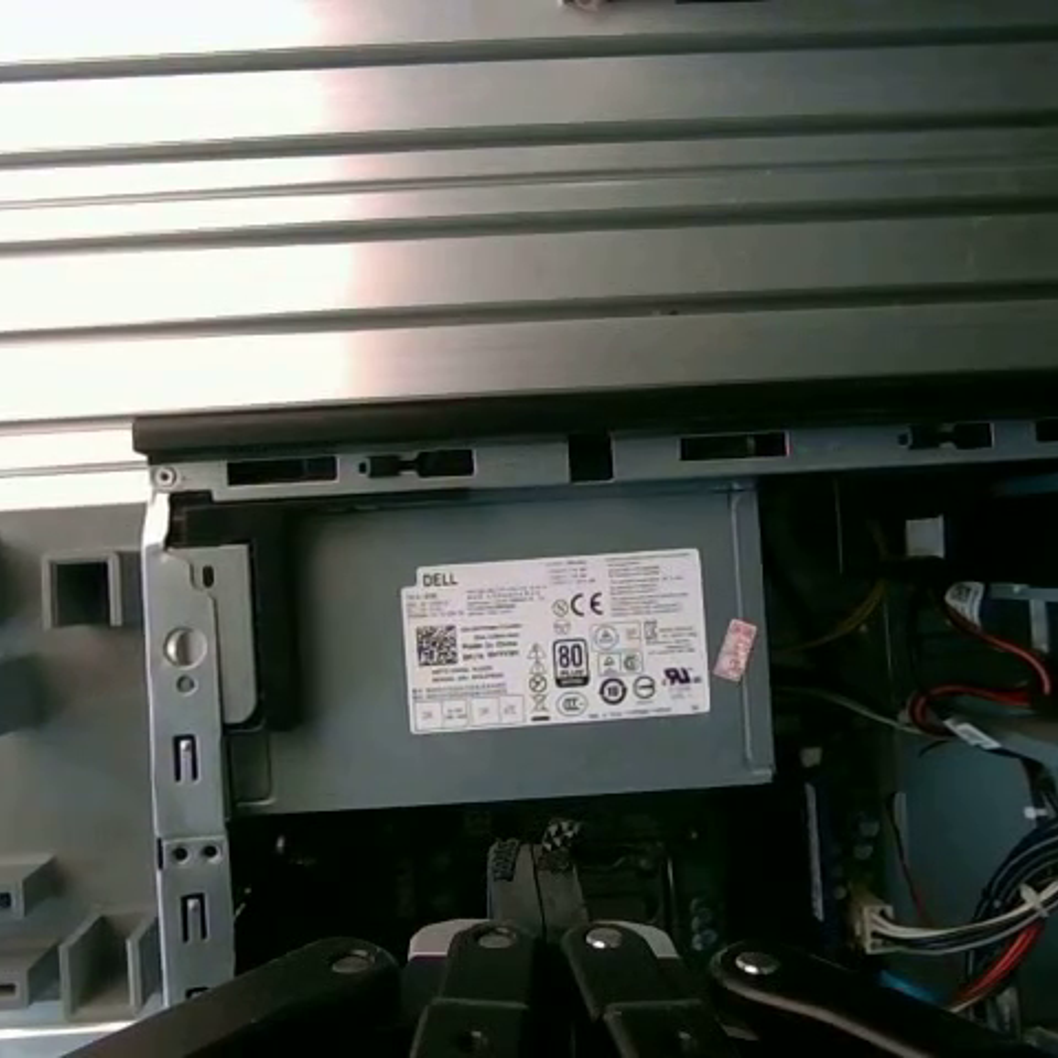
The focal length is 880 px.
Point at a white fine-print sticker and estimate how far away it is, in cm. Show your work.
Pixel: (596, 638)
Endpoints: (407, 651), (703, 630)
Apparent size = sqrt((703 - 407)^2 + (651 - 630)^2) = 297 px
Actual size ≈ 7.6 cm
Depth = focal length * actual size / apparent size = 880 * 7.6 / 297 = 22.5 cm
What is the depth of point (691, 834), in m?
0.362
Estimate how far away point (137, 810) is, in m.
0.371
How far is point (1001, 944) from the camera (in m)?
0.318
